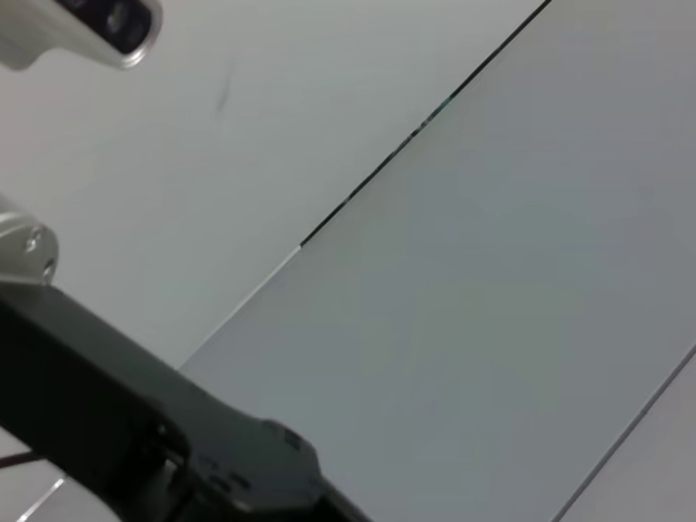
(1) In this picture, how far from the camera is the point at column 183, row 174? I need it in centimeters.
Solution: Its depth is about 80.5 cm.
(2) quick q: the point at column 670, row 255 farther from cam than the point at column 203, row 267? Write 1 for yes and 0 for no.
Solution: 0
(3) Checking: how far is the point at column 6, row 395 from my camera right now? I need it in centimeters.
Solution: 19.5 cm.
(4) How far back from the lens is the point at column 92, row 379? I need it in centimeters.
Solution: The point at column 92, row 379 sits about 19.2 cm away.
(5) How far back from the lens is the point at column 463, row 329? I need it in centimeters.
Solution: 74.0 cm or so.
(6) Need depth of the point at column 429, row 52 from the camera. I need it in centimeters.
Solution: Around 91.8 cm.
